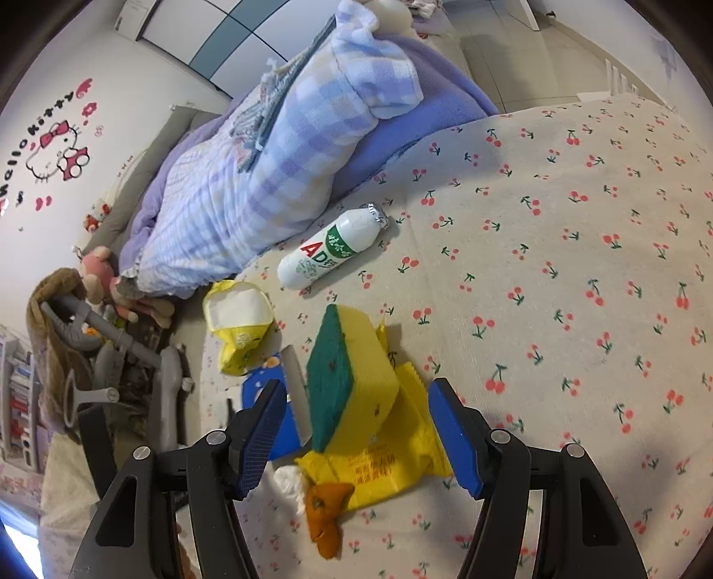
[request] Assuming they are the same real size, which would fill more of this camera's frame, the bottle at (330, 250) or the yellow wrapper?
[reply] the yellow wrapper
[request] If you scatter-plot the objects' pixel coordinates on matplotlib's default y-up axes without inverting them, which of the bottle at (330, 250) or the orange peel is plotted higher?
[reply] the orange peel
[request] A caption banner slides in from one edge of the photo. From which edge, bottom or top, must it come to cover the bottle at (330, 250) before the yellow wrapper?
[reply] top
